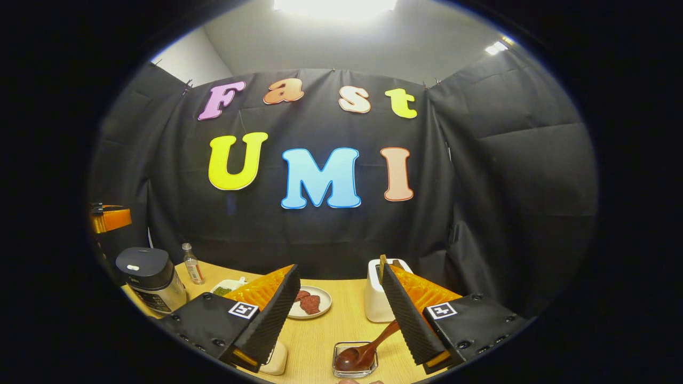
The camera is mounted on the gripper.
Question: what is distance between pixel (406, 314) and the white chopstick holder at (376, 298)
Answer: Around 33.7 centimeters, point to point.

Question: how far between the wooden table at (341, 320) and pixel (314, 109)
Answer: Straight line: 102.1 centimeters.

Question: For this image, is the camera closer to the white chopstick holder at (376, 298) or not, when compared with pixel (306, 106)?
Answer: yes

Question: Estimate how far from the lens the wooden table at (341, 320) is.
Answer: Around 36.9 centimeters.

Question: What distance is pixel (240, 110) from the camera at?
Answer: The camera is 68.7 centimeters from pixel (240, 110).

Question: Does pixel (341, 302) appear closer to the camera than pixel (314, 109) in this picture?
Answer: yes

Question: Give me the range from the camera to pixel (426, 212).
Answer: That's 83.9 centimeters.

Question: How do pixel (406, 314) and pixel (203, 144) compare, which is closer to the camera?
Answer: Pixel (406, 314) is nearer.

